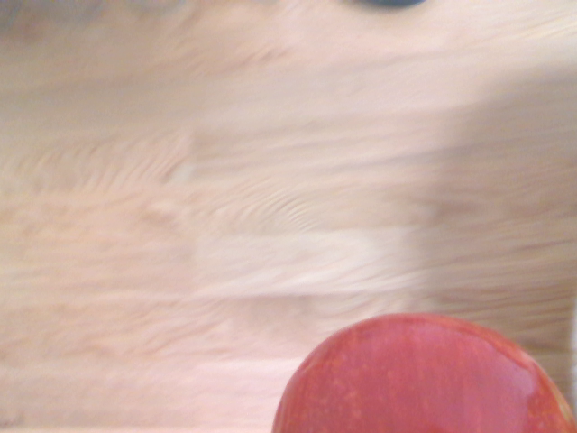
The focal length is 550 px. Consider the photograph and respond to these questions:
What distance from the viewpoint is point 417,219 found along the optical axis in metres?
0.43

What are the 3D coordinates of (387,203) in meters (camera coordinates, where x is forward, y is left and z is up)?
(0.439, -0.078, 0.006)

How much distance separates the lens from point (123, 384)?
441 mm

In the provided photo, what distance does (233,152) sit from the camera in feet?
1.52

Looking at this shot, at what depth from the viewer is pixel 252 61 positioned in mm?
471

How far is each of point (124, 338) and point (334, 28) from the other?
309mm

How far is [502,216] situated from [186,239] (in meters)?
0.25

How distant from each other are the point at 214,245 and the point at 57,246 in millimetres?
137

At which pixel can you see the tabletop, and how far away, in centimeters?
(271, 217), 45.2 centimeters

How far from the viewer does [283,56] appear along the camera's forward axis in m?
0.47

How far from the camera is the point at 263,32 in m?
0.47

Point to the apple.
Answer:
(425, 383)

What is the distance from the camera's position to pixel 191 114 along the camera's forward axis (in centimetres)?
47.4

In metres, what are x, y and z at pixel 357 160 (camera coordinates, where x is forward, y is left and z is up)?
(0.447, -0.055, 0.042)

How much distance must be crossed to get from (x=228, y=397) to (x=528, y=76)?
1.114ft

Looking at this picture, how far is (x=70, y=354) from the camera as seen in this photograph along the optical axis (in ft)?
1.49
